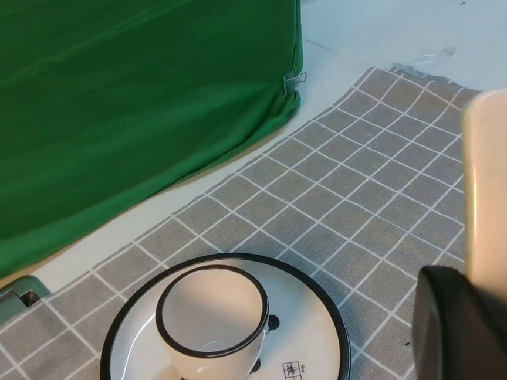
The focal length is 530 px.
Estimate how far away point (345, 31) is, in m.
0.91
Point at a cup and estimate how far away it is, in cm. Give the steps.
Location: (211, 308)
Edge pixels: (155, 322), (267, 322)
Span in the image = 267 - 155 = 112 px
Real span ≈ 7.4 cm
Distance from the camera = focal length × real span / span in the image = 530 × 7.4 / 112 = 35.0 cm
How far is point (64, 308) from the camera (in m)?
0.46
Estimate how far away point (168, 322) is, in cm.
35.7
